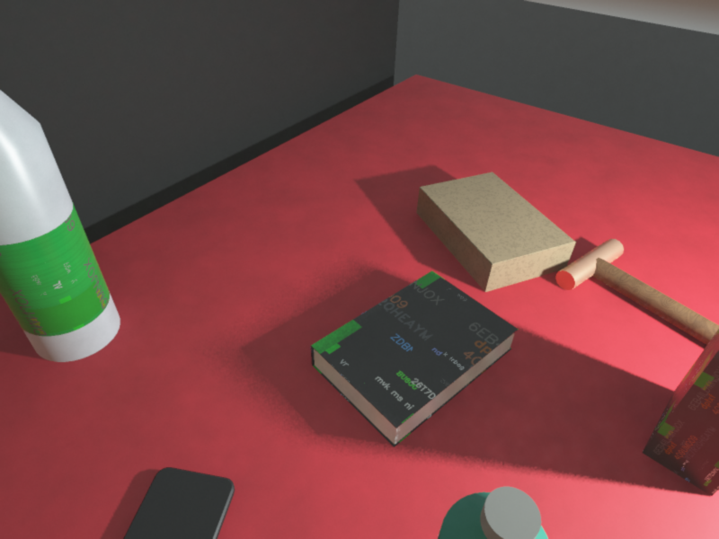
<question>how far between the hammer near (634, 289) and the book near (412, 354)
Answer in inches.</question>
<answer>Roughly 11.8 in in a straight line.</answer>
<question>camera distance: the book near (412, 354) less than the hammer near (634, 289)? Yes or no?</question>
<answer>Yes</answer>
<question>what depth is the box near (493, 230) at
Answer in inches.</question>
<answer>Depth: 25.5 in.</answer>
